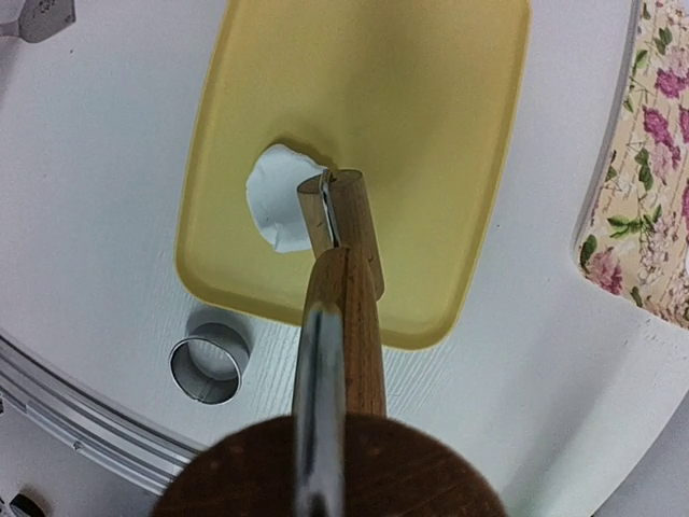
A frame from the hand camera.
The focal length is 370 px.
Please report the distance between the lens and the spot at pixel (125, 162).
Answer:
0.264 m.
Please report the distance between the lens and the spot at pixel (434, 225).
Answer:
0.263 m.
Please report the distance between the lens and the wooden rolling pin @ (345, 291).
Answer:
0.101 m.
Please report the distance between the lens and the spot at pixel (644, 347).
Answer:
0.281 m.
